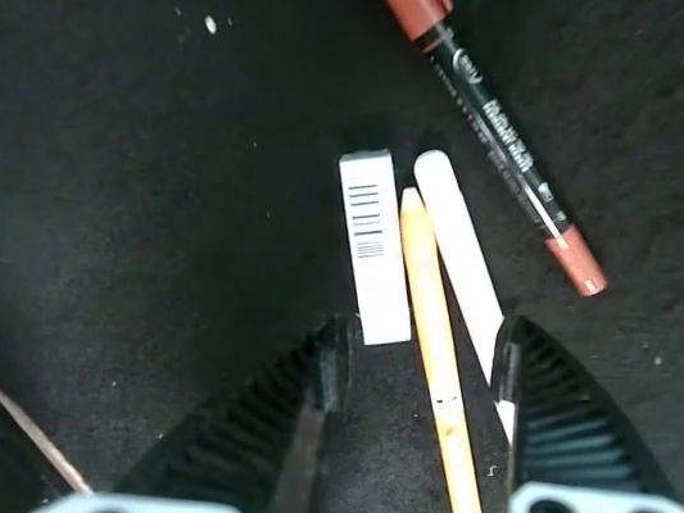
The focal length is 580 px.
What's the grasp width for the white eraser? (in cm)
1.6
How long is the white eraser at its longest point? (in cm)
6.6
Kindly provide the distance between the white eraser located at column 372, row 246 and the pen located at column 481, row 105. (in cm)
5.6
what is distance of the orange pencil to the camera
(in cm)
20.2
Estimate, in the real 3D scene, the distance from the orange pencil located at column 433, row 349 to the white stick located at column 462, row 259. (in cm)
3.4
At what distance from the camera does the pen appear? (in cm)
17.9
